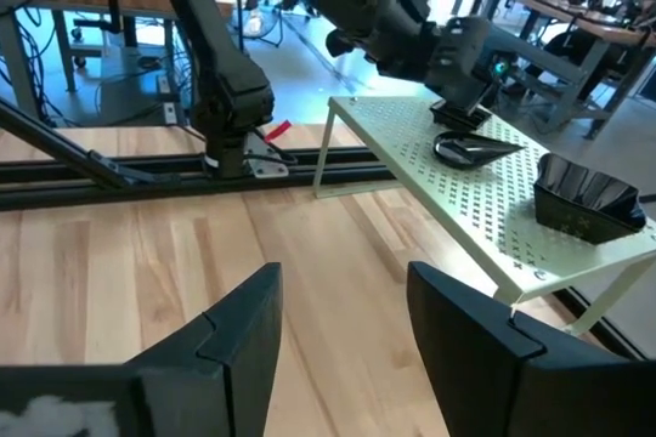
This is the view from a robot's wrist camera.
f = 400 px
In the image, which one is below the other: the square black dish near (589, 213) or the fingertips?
The fingertips
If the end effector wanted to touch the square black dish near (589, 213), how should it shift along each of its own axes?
0.211 m to the right, 0.053 m down and 0.202 m forward
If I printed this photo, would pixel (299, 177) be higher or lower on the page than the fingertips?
Higher
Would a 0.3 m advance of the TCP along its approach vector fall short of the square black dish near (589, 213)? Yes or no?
No
